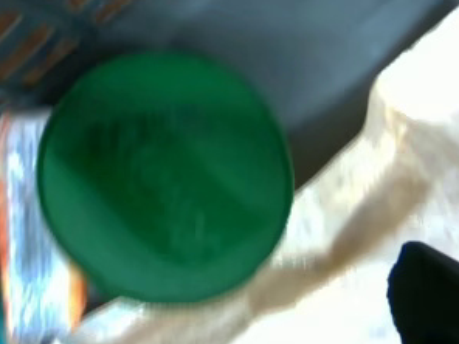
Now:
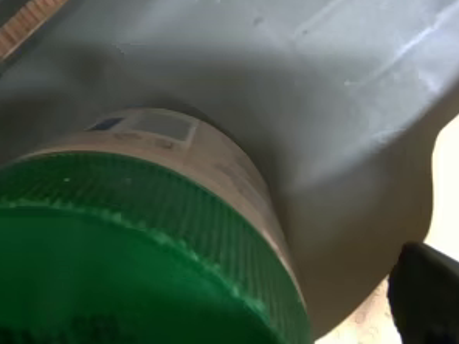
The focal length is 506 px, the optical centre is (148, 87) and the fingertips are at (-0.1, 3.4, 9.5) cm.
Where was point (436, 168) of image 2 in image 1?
[371, 101]
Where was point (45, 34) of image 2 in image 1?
[130, 8]
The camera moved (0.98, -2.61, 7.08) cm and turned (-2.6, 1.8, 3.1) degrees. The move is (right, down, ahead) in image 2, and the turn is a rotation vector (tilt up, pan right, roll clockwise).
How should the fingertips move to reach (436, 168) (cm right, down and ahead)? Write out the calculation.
Same point in image 1: (371, 101)
Lens distortion: small
Without the rotation = (371, 101) rotated by (2.6, -1.8, -3.1) degrees = (352, 67)
Parallax in y = 67 - 168 = -101 px
Pixels from centre = 67 - 87 = -20 px
Depth = (focal length * move down - pixels from centre * move ahead) / parallax = (506 * (-2.61) - (-20) * 7.08) / (-101) = (-1320.66 - (-141.6)) / (-101) = -1179.06 / (-101) = 11.7 cm
Right of the camera = (x - centre x) * depth / focal length = (436 - 148) * 11.7 / 506 = 6.7 cm
Down from the camera = (y - centre y) * depth / focal length = (168 - 87) * 11.7 / 506 = 1.9 cm
From the fingertips = (right, down, depth) - fingertips = (6.7, 1.9, 11.7) - (-0.1, 3.4, 9.5) = (6.8, -1.5, 2.2) cm
Is that point where the fingertips would close? no
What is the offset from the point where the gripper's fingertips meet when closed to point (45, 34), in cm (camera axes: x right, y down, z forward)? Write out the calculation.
Same point in image 1: (130, 8)
Lens distortion: small
Without the rotation = (130, 8) rotated by (2.6, -1.8, -3.1) degrees = (109, -14)
Parallax in x = 109 - 45 = 64 px
Pixels from centre = 109 - 148 = -39 px
Depth = (focal length * move right - pixels from centre * move ahead) / parallax = (506 * 0.98 - (-39) * 7.08) / 64 = (495.88 - (-276.12)) / 64 = 772 / 64 = 12.1 cm
Right of the camera = (x - centre x) * depth / focal length = (45 - 148) * 12.1 / 506 = -2.5 cm
Down from the camera = (y - centre y) * depth / focal length = (34 - 87) * 12.1 / 506 = -1.3 cm
From the fingertips = (right, down, depth) - fingertips = (-2.5, -1.3, 12.1) - (-0.1, 3.4, 9.5) = (-2.4, -4.7, 2.6) cm
Is that point where the fingertips would close? no
